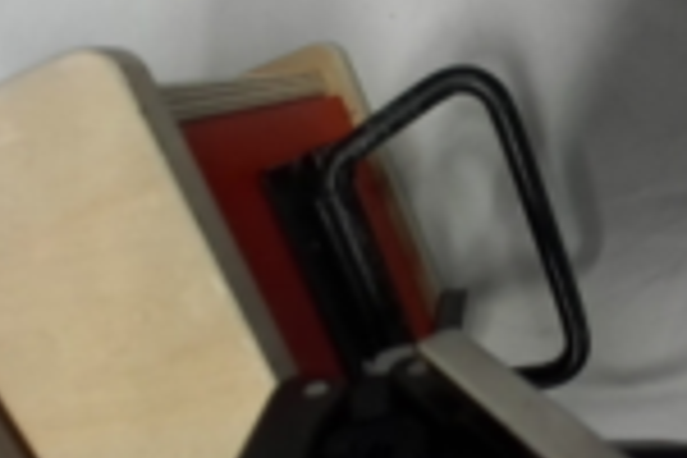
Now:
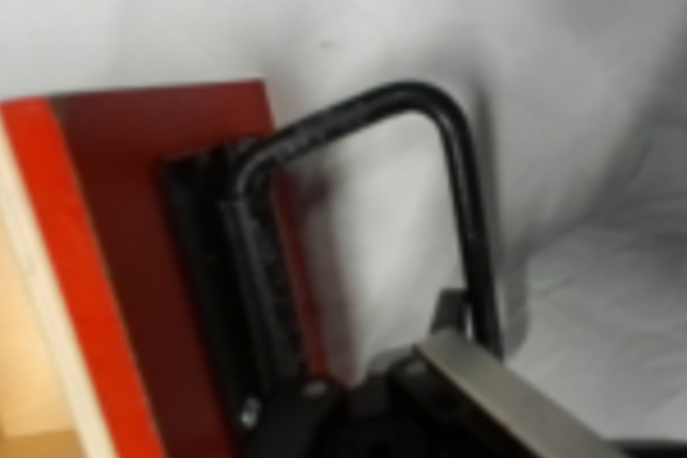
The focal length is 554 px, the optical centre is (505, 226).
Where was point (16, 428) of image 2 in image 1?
hidden
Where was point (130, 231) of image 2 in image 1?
moved
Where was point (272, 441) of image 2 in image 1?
on the gripper
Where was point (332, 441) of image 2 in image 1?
on the gripper
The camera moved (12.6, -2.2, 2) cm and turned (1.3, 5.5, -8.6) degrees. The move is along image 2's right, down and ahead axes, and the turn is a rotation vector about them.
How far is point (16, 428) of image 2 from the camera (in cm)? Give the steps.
Same point in image 1: hidden, so can't triangulate
Estimated depth ≈ 20.0 cm
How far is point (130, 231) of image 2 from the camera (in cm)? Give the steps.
Same point in image 1: it moved, so can't triangulate
Estimated depth ≈ 10.9 cm
